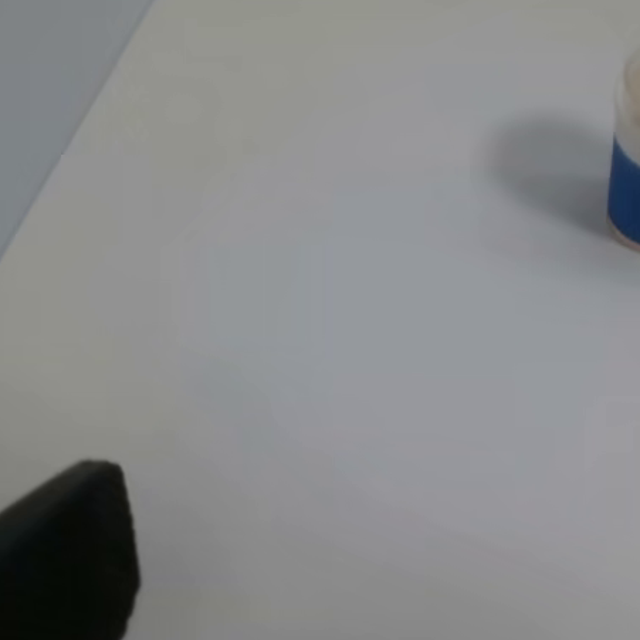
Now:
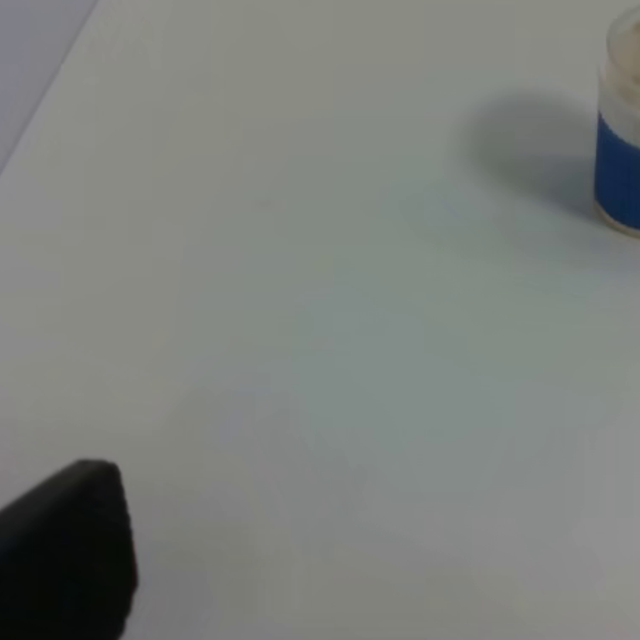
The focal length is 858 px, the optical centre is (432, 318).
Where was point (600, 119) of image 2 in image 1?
[616, 144]
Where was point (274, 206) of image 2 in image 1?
[307, 212]
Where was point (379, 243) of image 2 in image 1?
[404, 250]
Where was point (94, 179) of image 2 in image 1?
[140, 181]
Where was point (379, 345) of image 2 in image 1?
[401, 345]
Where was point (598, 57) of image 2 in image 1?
[616, 84]
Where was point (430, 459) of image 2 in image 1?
[445, 452]
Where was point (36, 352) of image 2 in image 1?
[83, 339]
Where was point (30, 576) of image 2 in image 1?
on the gripper
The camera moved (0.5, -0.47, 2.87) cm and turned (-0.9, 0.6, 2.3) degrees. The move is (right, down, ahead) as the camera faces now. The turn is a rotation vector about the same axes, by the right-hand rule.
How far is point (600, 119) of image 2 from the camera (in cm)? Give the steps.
Same point in image 1: (616, 144)
Lens distortion: small
Without the rotation = (616, 144) rotated by (0.9, -0.6, -2.3) degrees = (600, 123)
Disparity in y = 123 − 119 = 4 px, too small to triangulate
Estimated depth ≈ 38.1 cm
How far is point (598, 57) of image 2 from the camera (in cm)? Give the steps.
Same point in image 1: (616, 84)
Lens distortion: small
Without the rotation = (616, 84) rotated by (0.9, -0.6, -2.3) degrees = (598, 63)
Disparity in y = 63 − 57 = 6 px, too small to triangulate
Estimated depth ≈ 49.6 cm
